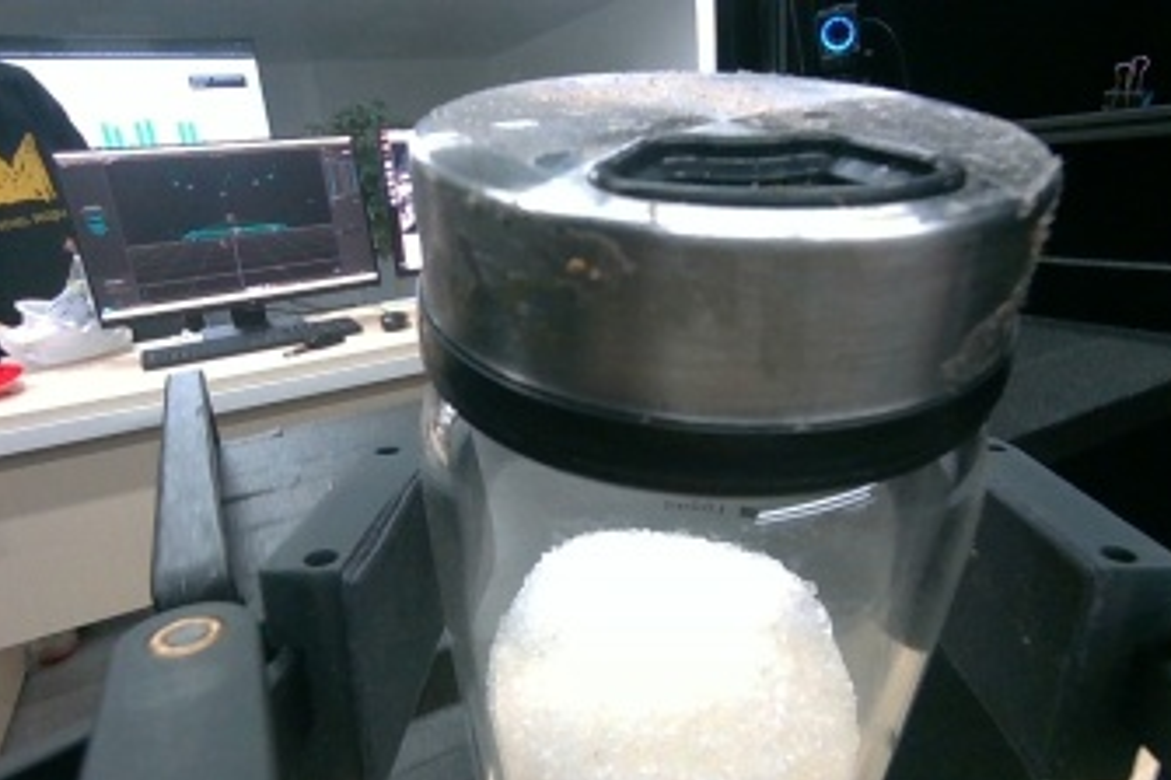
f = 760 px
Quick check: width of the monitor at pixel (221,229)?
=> ~34.8 centimetres.
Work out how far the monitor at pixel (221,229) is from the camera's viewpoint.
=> ~157.8 centimetres.
